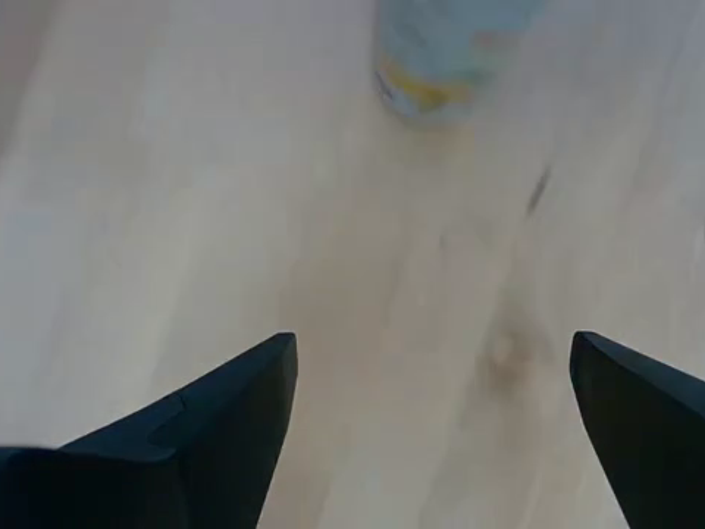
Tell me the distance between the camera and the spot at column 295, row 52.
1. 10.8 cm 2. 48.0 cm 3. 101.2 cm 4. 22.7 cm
4
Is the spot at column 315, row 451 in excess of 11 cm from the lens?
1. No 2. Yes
2
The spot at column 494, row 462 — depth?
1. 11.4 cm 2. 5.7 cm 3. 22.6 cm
3
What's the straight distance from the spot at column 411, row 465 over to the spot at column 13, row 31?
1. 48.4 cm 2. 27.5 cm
2
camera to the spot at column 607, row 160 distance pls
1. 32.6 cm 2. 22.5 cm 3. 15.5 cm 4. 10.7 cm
2
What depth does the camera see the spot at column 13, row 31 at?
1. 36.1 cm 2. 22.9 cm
2
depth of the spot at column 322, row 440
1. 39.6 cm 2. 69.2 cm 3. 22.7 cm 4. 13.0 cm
3
